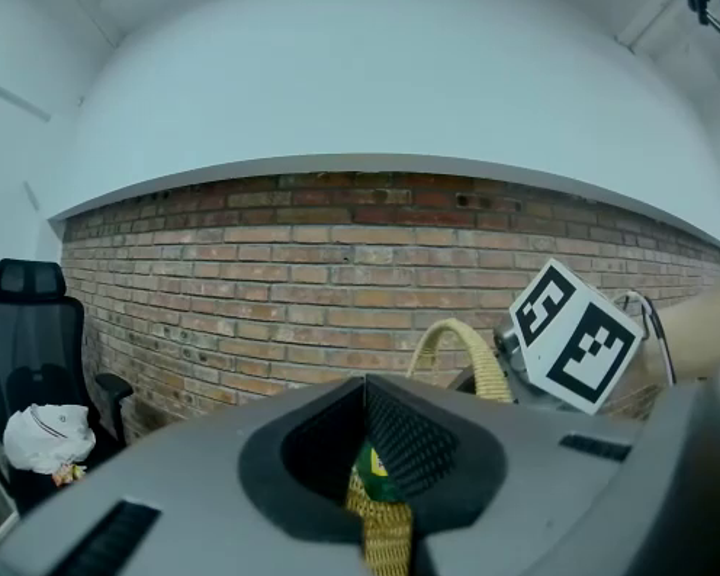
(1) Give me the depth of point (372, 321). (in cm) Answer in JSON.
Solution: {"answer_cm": 60.9}
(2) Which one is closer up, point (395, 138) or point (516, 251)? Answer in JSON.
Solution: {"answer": "point (395, 138)"}
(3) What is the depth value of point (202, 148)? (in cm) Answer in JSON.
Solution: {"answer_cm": 48.8}
